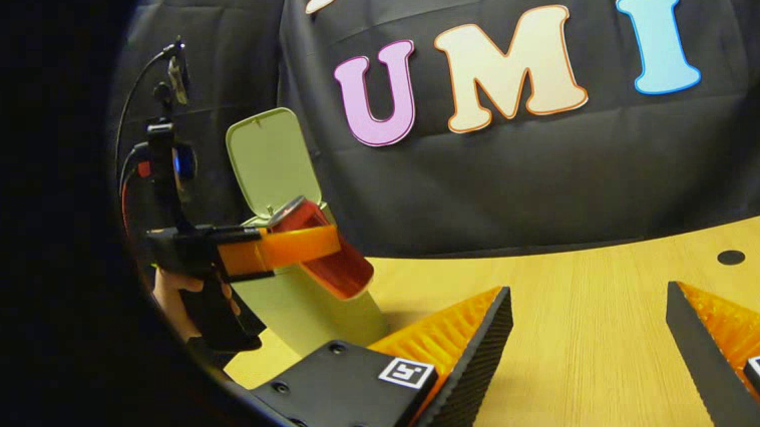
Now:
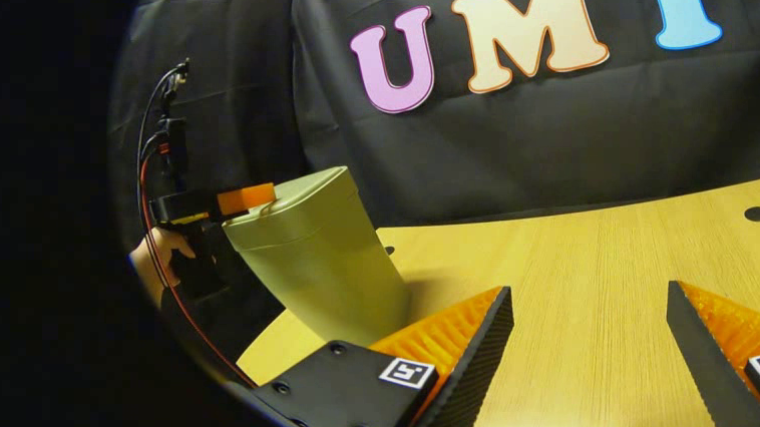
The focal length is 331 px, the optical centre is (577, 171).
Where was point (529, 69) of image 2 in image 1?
[509, 111]
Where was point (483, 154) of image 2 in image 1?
[461, 193]
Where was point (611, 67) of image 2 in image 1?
[589, 111]
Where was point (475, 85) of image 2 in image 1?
[455, 125]
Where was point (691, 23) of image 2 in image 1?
[670, 67]
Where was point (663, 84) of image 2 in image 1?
[640, 129]
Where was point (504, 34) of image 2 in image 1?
[485, 74]
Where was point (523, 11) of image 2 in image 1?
[505, 51]
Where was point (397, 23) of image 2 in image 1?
[381, 55]
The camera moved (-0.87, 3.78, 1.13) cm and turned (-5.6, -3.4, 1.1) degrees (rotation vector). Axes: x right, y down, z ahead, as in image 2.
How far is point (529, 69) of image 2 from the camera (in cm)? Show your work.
Same point in image 1: (509, 111)
Lens distortion: too large to triangulate
Estimated depth: about 75.3 cm
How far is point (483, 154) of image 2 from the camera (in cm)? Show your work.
Same point in image 1: (461, 193)
Lens distortion: small
Without the rotation = (461, 193) rotated by (5.6, 3.4, -1.1) degrees = (483, 162)
Parallax in y = 162 - 154 = 8 px, too small to triangulate
Estimated depth: about 83.0 cm
